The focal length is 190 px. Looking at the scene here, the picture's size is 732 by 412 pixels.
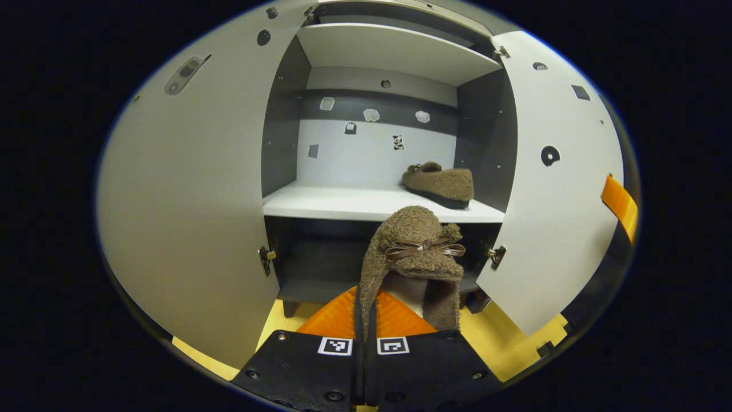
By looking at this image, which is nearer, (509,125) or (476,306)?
(509,125)

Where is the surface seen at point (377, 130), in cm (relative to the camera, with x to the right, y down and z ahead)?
(3.2, -25.0, 46.8)

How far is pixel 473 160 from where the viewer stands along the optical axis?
1.393 ft

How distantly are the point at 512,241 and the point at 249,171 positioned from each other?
0.457m

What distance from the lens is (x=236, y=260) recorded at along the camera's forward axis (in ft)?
0.573

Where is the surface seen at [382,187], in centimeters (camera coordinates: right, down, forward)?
(4.8, -7.0, 51.0)

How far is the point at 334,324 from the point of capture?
89 mm

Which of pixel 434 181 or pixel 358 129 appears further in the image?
pixel 358 129

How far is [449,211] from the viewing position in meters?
0.310

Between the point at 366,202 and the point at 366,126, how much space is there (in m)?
0.282

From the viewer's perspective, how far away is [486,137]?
1.154 feet

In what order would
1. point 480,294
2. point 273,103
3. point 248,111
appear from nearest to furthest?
point 248,111 → point 273,103 → point 480,294

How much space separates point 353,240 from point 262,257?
335 mm

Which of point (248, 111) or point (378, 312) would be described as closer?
point (378, 312)

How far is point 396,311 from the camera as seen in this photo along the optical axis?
0.107m

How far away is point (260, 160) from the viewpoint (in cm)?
22.0

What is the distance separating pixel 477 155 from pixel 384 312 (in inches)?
18.91

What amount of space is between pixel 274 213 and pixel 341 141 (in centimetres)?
32.0

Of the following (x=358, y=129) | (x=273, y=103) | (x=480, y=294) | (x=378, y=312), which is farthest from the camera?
(x=358, y=129)

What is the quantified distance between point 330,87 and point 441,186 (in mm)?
428

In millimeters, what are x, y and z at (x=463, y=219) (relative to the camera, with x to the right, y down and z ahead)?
(172, 20, 290)

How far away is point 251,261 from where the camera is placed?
8.38 inches

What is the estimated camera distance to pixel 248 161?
0.625 feet
